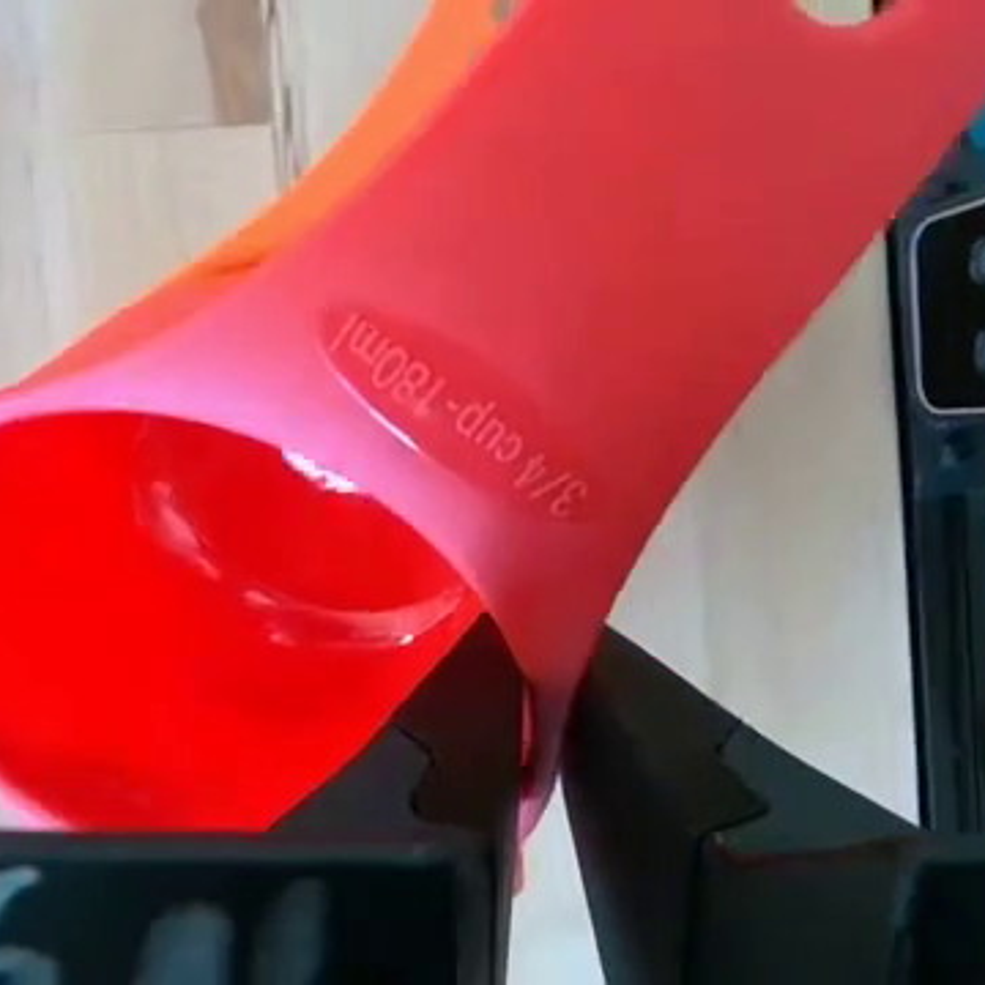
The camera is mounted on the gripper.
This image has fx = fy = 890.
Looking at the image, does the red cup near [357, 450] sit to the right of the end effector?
no
